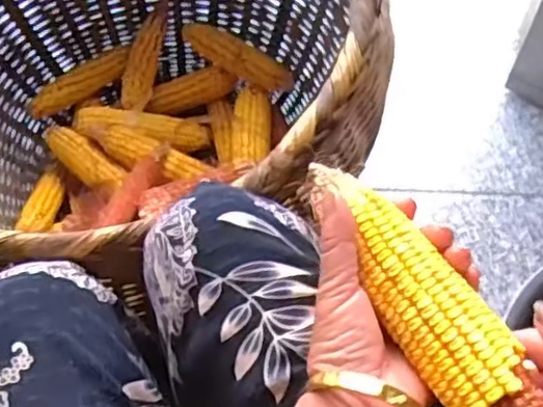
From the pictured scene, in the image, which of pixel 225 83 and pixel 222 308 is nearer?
pixel 222 308

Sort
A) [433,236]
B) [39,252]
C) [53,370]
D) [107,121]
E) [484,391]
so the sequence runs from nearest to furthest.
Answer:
[484,391] < [433,236] < [53,370] < [39,252] < [107,121]

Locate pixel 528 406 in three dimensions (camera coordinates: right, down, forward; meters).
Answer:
(0.122, 0.096, 0.322)

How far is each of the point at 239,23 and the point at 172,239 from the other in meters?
0.531

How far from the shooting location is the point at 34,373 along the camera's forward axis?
40.1 cm

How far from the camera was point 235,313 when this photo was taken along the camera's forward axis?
38.8 centimetres

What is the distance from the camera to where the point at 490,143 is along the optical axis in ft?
3.018

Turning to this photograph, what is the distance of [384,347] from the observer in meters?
0.350

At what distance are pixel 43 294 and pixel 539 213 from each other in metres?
0.660

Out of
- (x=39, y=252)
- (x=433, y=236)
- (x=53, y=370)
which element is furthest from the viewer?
(x=39, y=252)

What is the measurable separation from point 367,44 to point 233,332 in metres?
0.278

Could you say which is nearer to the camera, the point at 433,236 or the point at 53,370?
the point at 433,236

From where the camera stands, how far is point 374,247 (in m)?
0.351

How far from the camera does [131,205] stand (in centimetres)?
74.8

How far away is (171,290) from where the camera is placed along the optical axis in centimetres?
41.5

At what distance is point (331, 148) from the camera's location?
21.31 inches

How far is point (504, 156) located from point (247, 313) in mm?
624

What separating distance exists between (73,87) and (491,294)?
585mm

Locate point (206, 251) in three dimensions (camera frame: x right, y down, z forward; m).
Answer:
(-0.038, 0.028, 0.401)

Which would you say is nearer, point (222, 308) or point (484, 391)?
point (484, 391)

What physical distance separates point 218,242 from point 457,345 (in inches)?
5.86

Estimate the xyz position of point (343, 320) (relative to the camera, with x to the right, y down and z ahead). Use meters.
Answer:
(0.035, 0.058, 0.337)

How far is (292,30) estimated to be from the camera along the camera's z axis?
840 millimetres
